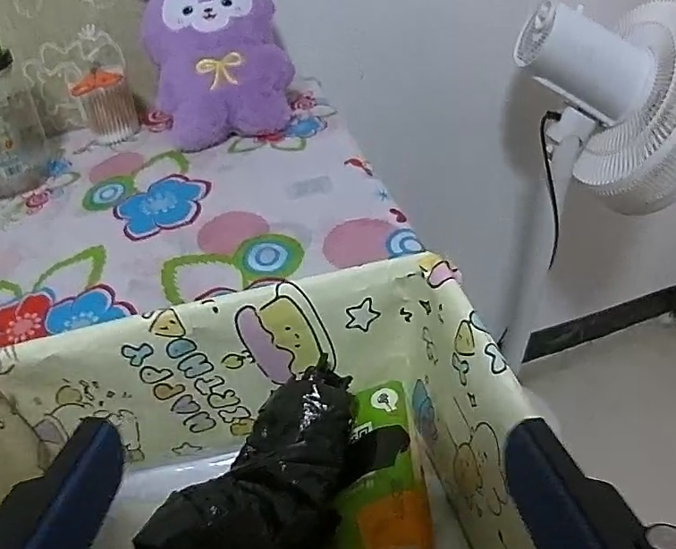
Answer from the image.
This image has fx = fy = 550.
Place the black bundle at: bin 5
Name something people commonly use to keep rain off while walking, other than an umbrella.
A raincoat
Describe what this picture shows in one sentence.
A gripper reaches over a pale yellow cartoon-print box holding a crumpled black plastic bundle and a green and orange pack, with a purple plush toy on a flowery cloth behind it and a white fan to the right.
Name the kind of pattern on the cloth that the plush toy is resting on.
Colourful floral print
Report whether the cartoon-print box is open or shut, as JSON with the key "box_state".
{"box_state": "open"}
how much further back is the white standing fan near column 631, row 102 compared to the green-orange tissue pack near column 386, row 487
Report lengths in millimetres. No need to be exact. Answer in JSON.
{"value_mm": 373}
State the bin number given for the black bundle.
Bin 5
